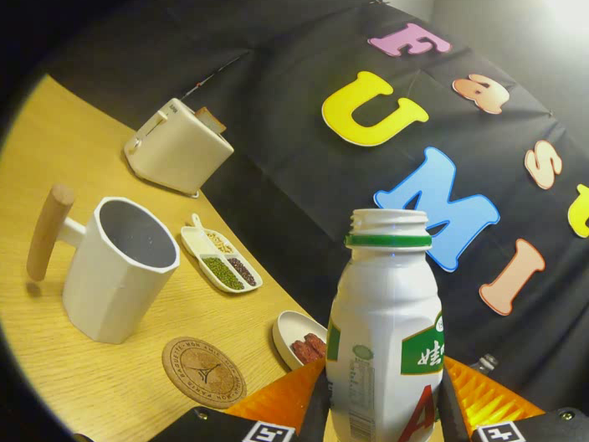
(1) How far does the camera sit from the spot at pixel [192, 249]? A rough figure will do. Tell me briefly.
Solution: Depth: 461 millimeters.
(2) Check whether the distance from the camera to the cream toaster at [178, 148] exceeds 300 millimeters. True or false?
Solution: True.
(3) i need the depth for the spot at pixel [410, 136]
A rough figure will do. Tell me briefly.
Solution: About 823 millimeters from the camera.
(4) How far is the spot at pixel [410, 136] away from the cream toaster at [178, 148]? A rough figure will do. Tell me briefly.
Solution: Approximately 704 millimeters.
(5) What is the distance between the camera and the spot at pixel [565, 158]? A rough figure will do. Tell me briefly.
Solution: Approximately 650 millimeters.
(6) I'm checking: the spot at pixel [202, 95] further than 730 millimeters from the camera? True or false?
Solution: True.
